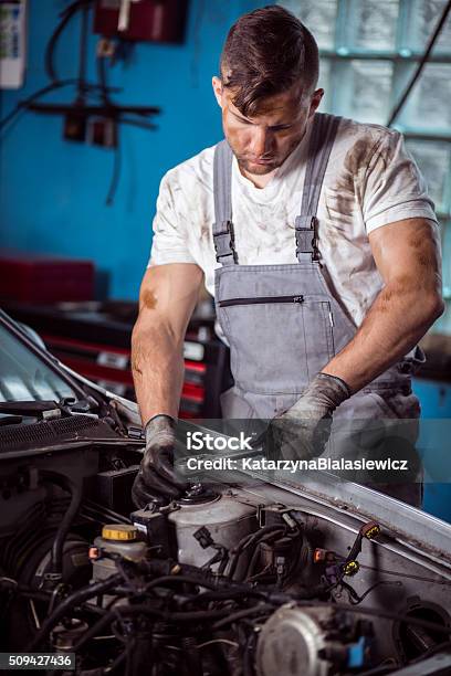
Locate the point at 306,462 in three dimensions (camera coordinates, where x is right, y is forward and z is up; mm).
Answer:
(175, 2182, -268)

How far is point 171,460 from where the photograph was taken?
2123 millimetres

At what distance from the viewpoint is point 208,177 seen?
2.65 meters

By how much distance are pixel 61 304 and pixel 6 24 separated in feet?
5.83

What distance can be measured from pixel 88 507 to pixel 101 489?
0.04 m

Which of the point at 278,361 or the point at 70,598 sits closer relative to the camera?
the point at 70,598

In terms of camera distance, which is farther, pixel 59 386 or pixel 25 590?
pixel 59 386

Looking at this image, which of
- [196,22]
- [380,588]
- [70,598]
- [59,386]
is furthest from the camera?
[196,22]

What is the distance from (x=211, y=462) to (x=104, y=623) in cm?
55

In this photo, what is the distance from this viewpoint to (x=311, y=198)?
8.18ft

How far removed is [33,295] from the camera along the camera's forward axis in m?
5.07

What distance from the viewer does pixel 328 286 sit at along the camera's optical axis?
99.0 inches

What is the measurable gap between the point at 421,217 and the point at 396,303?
230mm

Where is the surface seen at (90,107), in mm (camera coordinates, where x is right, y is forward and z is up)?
(-708, 5285, 1205)

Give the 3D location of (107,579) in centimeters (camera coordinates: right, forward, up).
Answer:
(-20, 173, -41)

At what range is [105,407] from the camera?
2.40 meters

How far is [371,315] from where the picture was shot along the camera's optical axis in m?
2.34

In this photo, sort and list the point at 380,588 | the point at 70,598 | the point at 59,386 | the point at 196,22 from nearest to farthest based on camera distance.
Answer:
the point at 70,598 → the point at 380,588 → the point at 59,386 → the point at 196,22

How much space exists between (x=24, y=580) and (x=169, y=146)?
3.48 m

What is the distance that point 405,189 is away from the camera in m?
2.40

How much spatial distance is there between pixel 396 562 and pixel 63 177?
405 centimetres

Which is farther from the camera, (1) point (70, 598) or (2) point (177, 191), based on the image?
(2) point (177, 191)

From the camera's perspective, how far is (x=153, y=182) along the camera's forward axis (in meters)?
5.15
